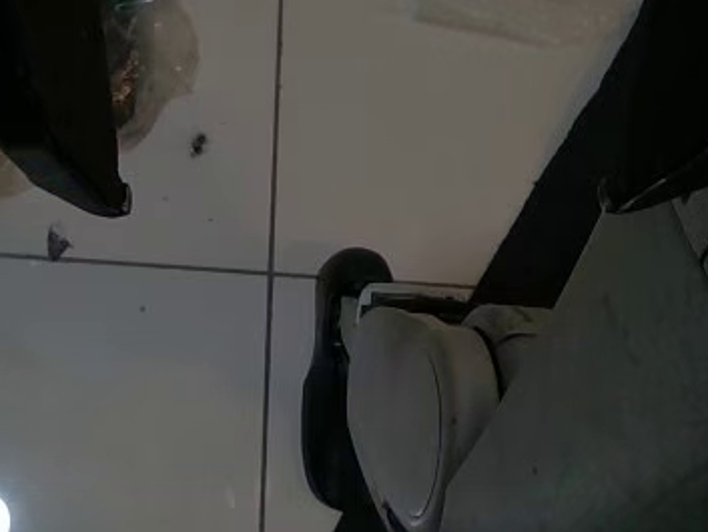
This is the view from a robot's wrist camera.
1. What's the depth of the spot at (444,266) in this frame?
0.655 m, roughly.
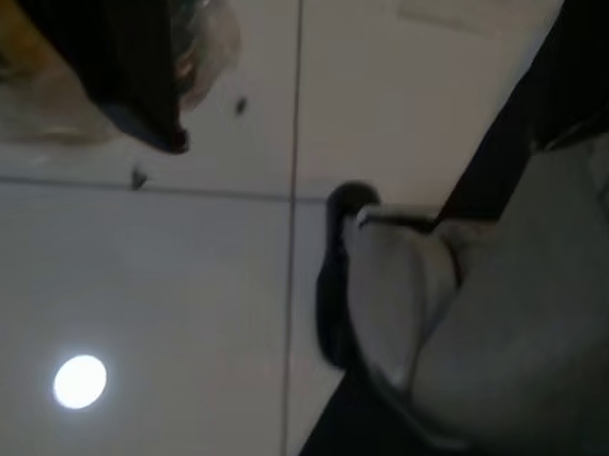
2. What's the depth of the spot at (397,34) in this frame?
0.692 m, roughly.
